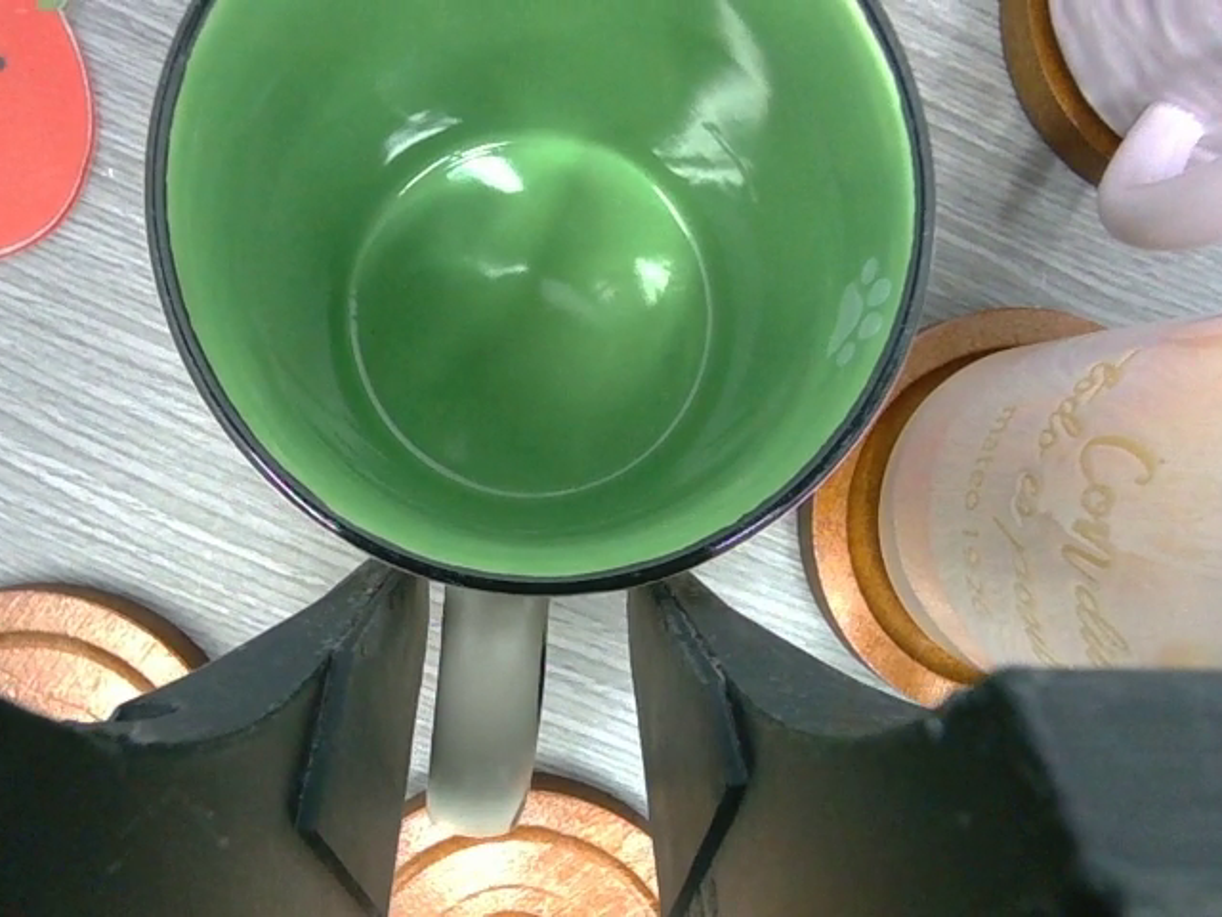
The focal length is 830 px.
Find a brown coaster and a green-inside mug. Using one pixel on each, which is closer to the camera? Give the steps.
Brown coaster: pixel (917, 667), depth ≈ 21.5 cm
Green-inside mug: pixel (541, 220), depth ≈ 18.0 cm
Depths: 18.0 < 21.5
Closer to the camera: green-inside mug
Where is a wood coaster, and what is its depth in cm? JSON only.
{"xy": [63, 648], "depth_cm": 20.8}
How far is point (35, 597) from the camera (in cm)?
20.6
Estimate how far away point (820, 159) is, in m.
0.121
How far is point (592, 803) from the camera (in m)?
0.213
